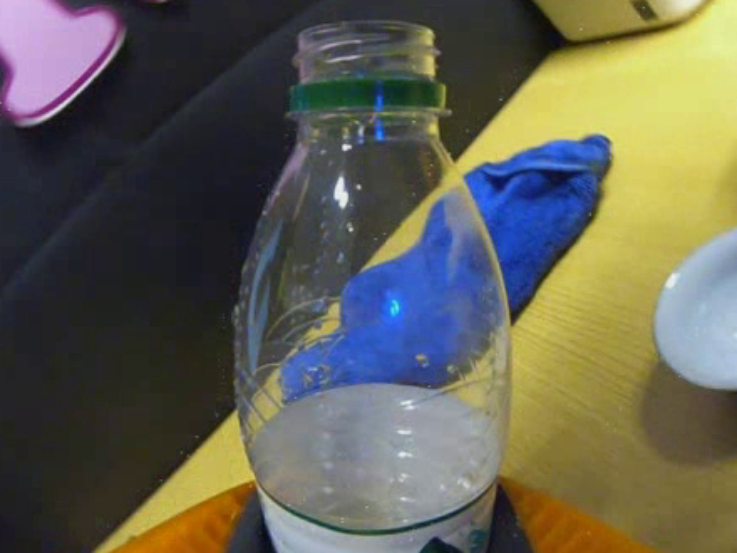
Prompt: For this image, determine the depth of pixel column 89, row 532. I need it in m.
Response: 0.451 metres.

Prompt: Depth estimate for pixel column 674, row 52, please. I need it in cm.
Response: 38.7 centimetres.

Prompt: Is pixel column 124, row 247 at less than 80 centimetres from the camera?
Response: Yes.

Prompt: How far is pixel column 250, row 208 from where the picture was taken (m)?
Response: 0.424 metres.

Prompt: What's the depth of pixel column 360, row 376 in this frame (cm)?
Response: 9.2 centimetres.

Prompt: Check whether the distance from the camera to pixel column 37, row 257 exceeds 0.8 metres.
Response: No.

